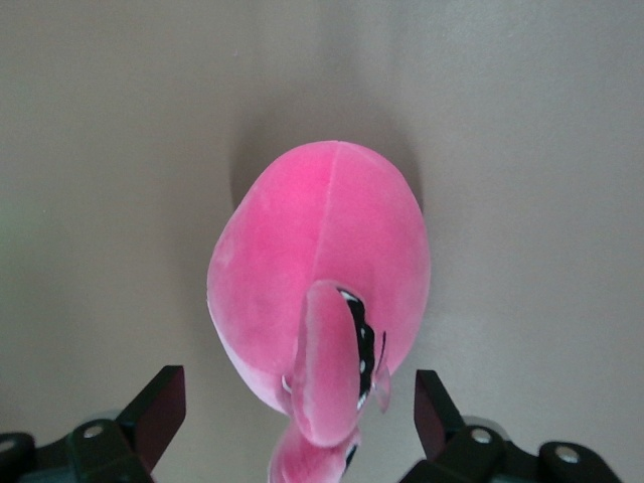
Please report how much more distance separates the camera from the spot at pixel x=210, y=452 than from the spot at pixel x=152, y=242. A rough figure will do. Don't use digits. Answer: ninety-four millimetres
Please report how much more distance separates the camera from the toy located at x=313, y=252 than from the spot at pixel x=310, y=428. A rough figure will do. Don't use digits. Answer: forty-one millimetres
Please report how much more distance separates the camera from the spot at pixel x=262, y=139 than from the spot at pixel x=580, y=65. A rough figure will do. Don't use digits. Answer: sixty-three millimetres
